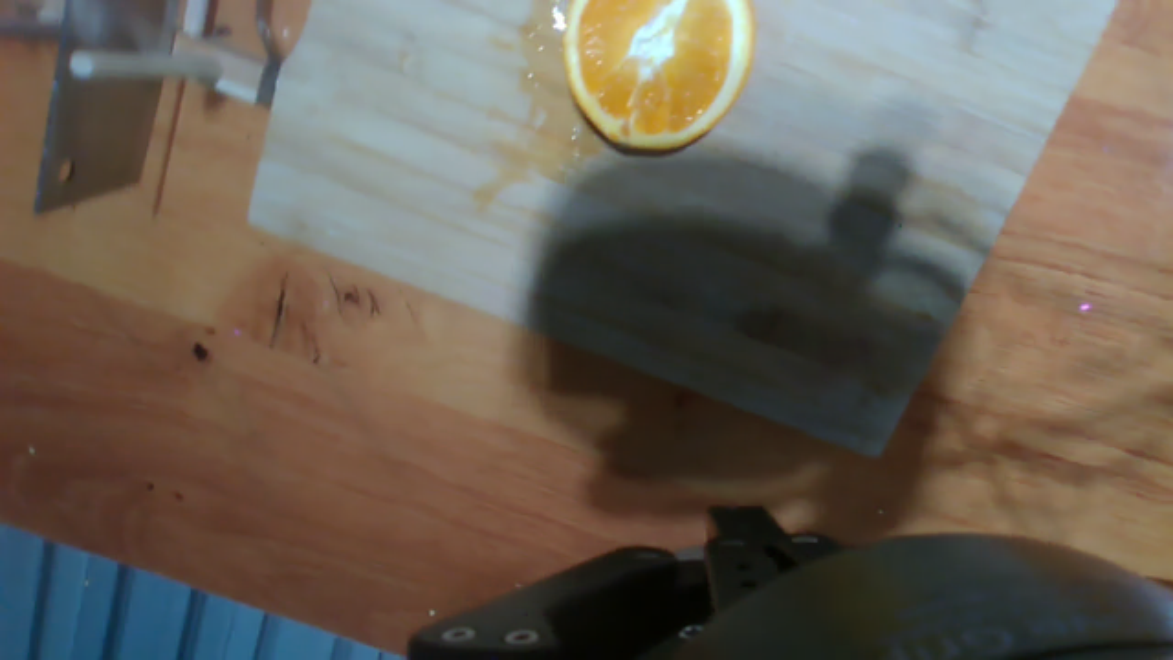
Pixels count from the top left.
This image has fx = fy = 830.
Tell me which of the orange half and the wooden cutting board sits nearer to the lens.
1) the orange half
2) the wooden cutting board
1) the orange half
